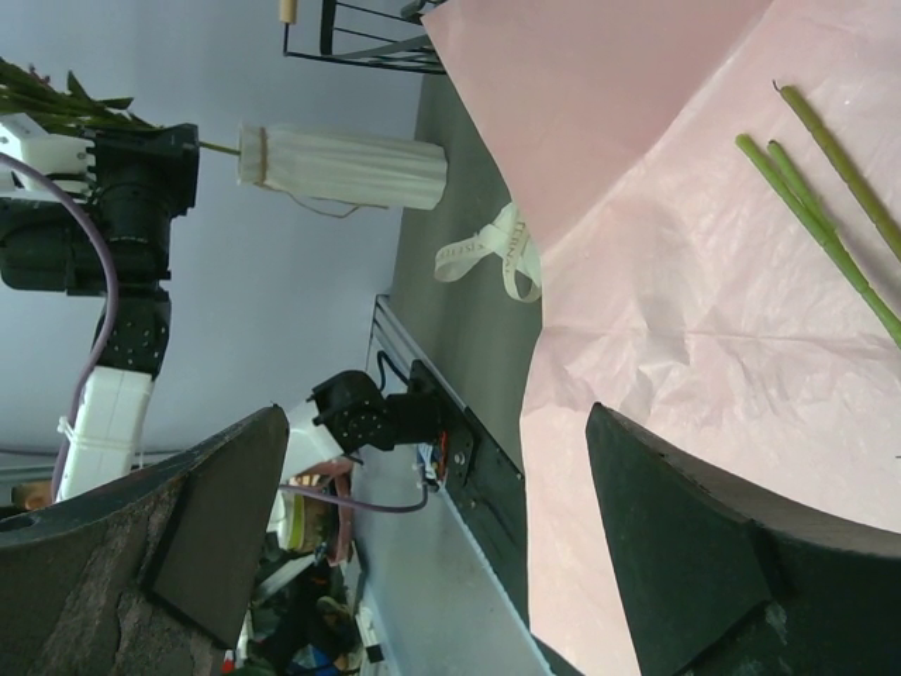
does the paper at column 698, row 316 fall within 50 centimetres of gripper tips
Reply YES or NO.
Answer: YES
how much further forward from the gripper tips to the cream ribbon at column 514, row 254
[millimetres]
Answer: 291 millimetres
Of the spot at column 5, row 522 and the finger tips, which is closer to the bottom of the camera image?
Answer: The spot at column 5, row 522
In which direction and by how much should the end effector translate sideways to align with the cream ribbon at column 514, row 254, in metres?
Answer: Right: 0.061 metres
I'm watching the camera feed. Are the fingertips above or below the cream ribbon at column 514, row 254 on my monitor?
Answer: Below
